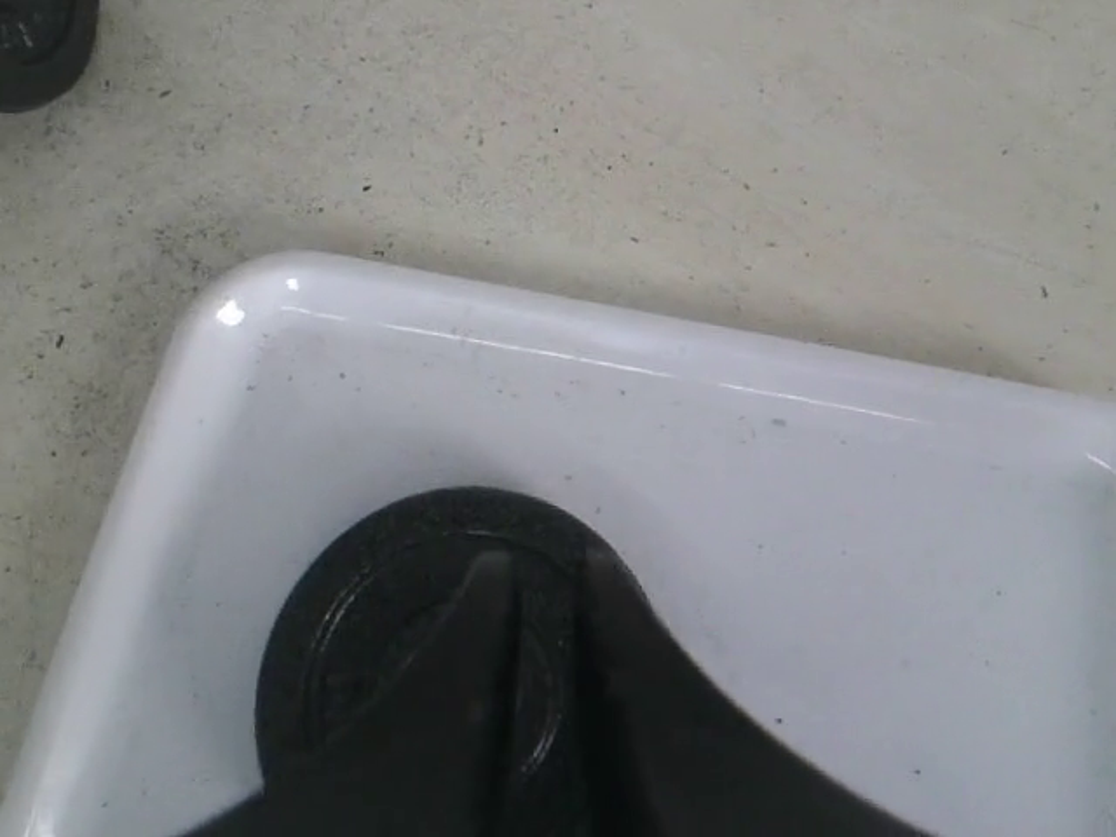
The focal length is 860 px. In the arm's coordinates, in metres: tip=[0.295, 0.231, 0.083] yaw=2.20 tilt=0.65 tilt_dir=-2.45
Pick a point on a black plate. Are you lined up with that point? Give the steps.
Black plate: pixel (358, 654)
Spot straight below the gripper: (559, 622)
Offset right in the picture ≈ -0.045 m
Offset up in the picture ≈ -0.007 m
Picture right, in the arm's axes = (cos(yaw), sin(yaw)) = (cos(2.20), sin(2.20)) = (-0.589, 0.808)
Picture up, in the arm's axes = (-sin(yaw), cos(yaw)) = (-0.808, -0.589)
Move = offset right · picture right + offset up · picture up = -0.045 · (-0.589, 0.808) + (-0.007) · (-0.808, -0.589) = (0.032, -0.032) m
New position = tip + move = (0.295, 0.231) + (0.032, -0.032) = (0.327, 0.199) m
Length of the move = √(0.032² + (-0.032)²) = 0.045 m
Lined up (within 0.02 m)? 0.045 ≥ 0.02, so no
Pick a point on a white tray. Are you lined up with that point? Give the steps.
White tray: pixel (820, 525)
Spot straight below the gripper: (559, 622)
Offset right in the picture ≈ 0.064 m
Offset up in the picture ≈ 0.025 m
Picture right, in the arm's axes = (cos(yaw), sin(yaw)) = (cos(2.20), sin(2.20)) = (-0.589, 0.808)
Picture up, in the arm's axes = (-sin(yaw), cos(yaw)) = (-0.808, -0.589)
Move = offset right · picture right + offset up · picture up = 0.064 · (-0.589, 0.808) + 0.025 · (-0.808, -0.589) = (-0.058, 0.037) m
New position = tip + move = (0.295, 0.231) + (-0.058, 0.037) = (0.237, 0.268) m
Length of the move = √((-0.058)² + 0.037²) = 0.069 m
Lined up (within 0.02 m)? 0.069 ≥ 0.02, so no
